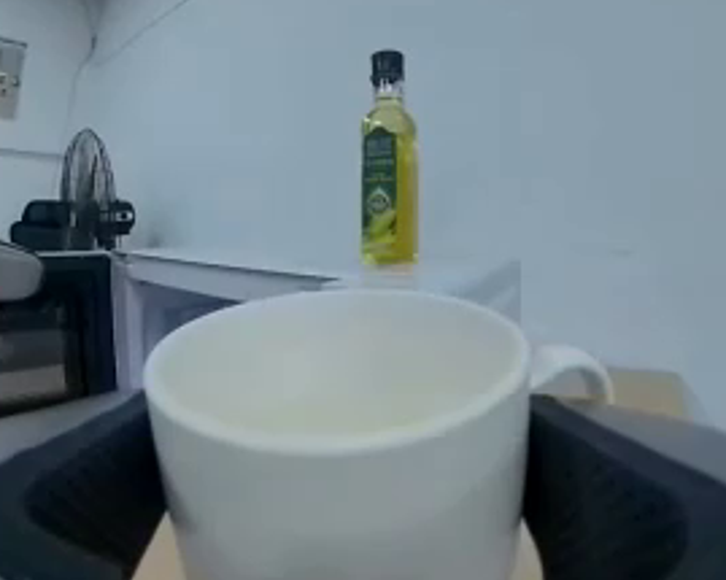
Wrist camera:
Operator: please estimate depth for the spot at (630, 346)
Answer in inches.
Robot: 30.3
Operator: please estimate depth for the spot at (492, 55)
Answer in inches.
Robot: 32.2
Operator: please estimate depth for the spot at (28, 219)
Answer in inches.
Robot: 79.9
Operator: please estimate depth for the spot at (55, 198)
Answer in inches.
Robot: 88.7
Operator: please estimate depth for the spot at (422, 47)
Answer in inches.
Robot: 35.7
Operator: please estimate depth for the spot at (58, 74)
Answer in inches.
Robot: 79.8
